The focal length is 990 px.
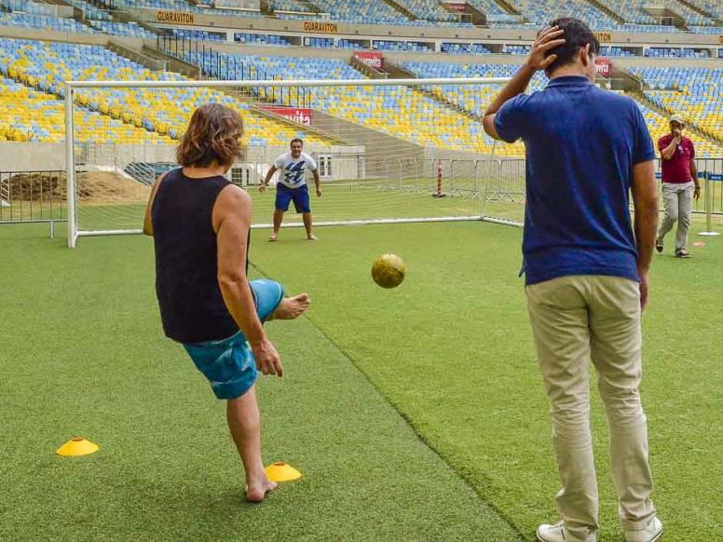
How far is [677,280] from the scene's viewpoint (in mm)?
11065

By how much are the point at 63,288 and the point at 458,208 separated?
14.7 meters

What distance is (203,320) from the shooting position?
4.17 metres

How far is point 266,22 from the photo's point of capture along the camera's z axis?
4965 cm

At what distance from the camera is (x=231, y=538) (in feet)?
12.9

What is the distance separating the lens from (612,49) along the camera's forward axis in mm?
55876

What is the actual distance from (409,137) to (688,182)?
65.6 feet

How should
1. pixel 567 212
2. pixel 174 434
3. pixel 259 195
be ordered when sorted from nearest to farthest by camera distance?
pixel 567 212, pixel 174 434, pixel 259 195

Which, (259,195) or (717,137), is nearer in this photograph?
(259,195)

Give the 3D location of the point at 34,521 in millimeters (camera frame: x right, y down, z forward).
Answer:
(-1345, 1031, 4094)

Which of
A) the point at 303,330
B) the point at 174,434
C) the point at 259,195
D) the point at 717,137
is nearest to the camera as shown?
the point at 174,434

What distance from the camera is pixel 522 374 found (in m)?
6.56

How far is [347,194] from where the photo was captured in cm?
2638

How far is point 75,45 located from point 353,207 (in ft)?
71.6

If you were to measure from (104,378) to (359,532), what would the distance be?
3224 mm

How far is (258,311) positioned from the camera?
4.32 meters

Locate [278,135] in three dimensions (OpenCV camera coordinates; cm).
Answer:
(-223, -363, 2657)

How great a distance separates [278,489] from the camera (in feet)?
14.7

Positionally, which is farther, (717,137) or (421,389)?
(717,137)

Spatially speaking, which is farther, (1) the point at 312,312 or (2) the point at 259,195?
(2) the point at 259,195

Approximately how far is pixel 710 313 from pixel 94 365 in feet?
17.6

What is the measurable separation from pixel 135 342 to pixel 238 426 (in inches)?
146

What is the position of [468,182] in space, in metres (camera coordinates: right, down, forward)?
(3.51, -2.89, 32.43)
